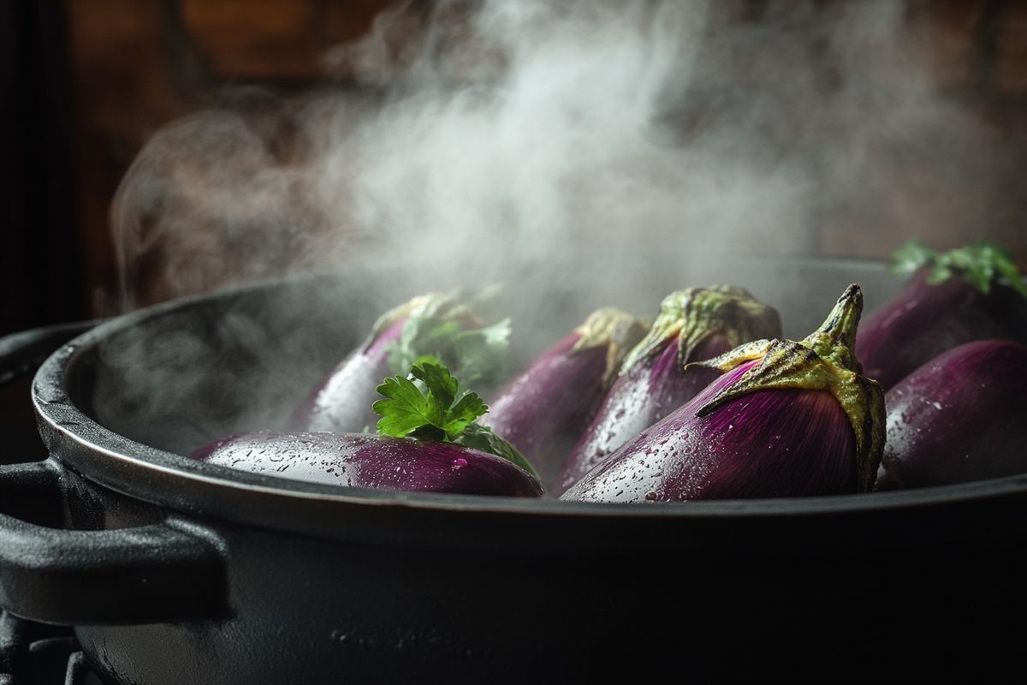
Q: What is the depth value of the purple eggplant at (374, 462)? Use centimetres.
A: 59.5 cm.
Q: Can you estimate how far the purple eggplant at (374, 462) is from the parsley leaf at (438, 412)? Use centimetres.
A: 4.2 cm.
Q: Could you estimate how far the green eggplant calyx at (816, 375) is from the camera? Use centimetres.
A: 58.8 cm.
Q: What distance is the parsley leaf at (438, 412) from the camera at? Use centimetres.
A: 62.7 cm.
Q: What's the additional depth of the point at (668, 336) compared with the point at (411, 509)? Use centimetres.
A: 19.9 cm.
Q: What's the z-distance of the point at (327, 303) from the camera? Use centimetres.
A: 93.6 cm.
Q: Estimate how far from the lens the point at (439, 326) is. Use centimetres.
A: 79.7 cm.
